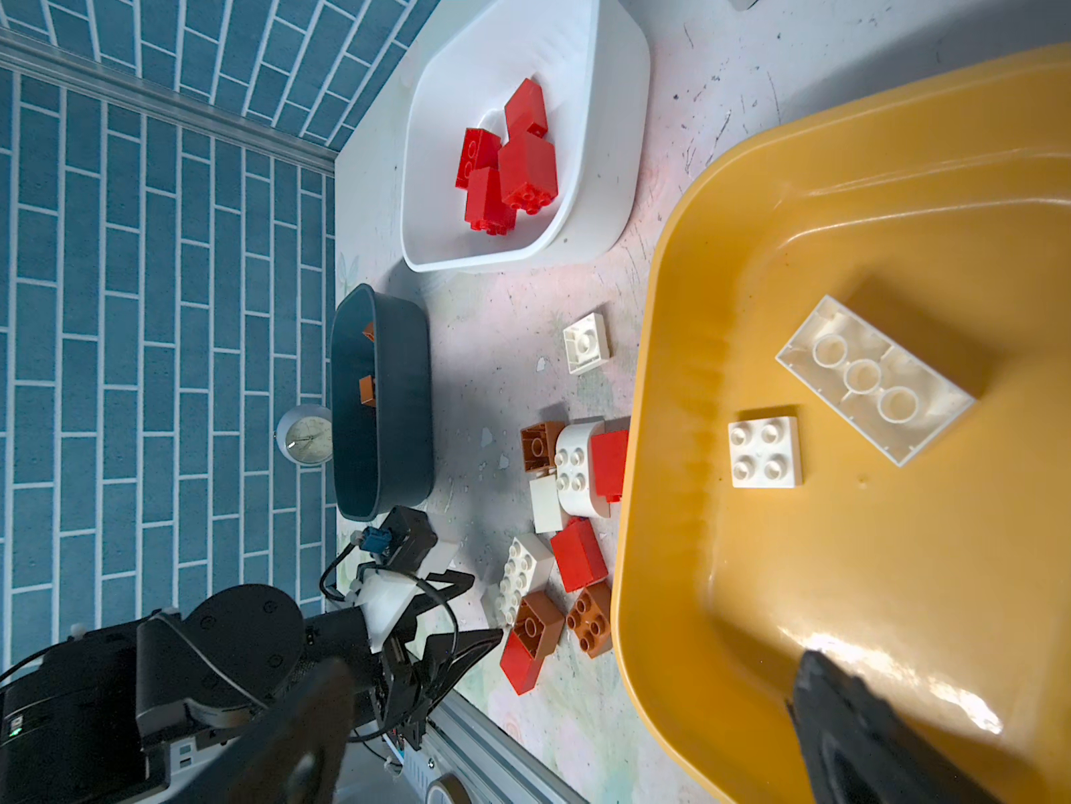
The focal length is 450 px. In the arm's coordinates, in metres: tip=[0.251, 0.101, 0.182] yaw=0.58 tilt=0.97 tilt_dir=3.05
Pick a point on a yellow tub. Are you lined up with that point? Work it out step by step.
Yellow tub: at (984, 205)
Going straight down, the gripper lands at: (838, 555)
Gap right in the image ~ 0.057 m
Gap up in the image ~ 0.131 m
Image right, in the arm's axes = (cos(yaw), sin(yaw)) = (cos(0.58), sin(0.58)) = (0.836, 0.548)
Image up, in the arm's axes = (-sin(yaw), cos(yaw)) = (-0.548, 0.836)
Move = gap right * image right + gap up * image up = 0.057 * (0.836, 0.548) + 0.131 * (-0.548, 0.836) = (-0.024, 0.141) m
Goal = tip + move = (0.251, 0.101) + (-0.024, 0.141) = (0.227, 0.242) m
Length of the move = sqrt((-0.024)**2 + 0.141**2) = 0.143 m
Lined up (within 0.02 m)? 0.143 >= 0.02, so no
